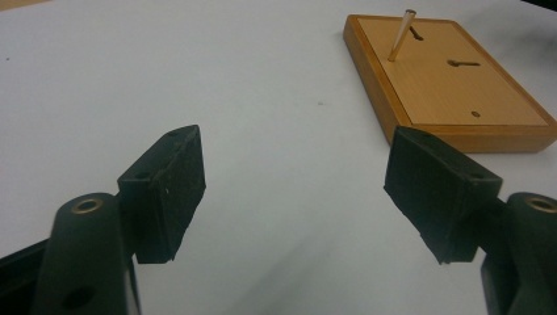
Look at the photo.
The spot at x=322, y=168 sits 18.8 centimeters from the camera.
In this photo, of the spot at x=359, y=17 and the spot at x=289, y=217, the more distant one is the spot at x=359, y=17.
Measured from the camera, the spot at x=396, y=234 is 16.2 centimeters away.
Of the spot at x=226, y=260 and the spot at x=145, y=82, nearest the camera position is the spot at x=226, y=260.
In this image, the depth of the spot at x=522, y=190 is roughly 18.7 centimeters.
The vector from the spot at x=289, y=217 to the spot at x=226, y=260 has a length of 4.2 centimeters.
